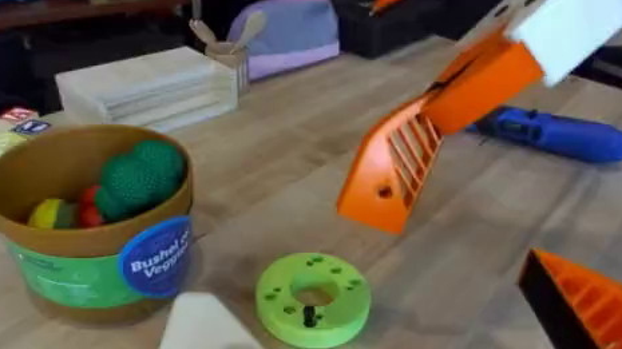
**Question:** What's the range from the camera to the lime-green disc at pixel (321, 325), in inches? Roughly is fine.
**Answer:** 14 in

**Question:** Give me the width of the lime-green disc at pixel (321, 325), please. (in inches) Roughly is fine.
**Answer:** 3 in

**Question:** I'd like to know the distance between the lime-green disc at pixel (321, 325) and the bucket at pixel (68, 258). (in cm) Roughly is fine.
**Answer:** 18 cm

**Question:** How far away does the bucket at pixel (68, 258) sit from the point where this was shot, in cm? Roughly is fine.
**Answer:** 31 cm

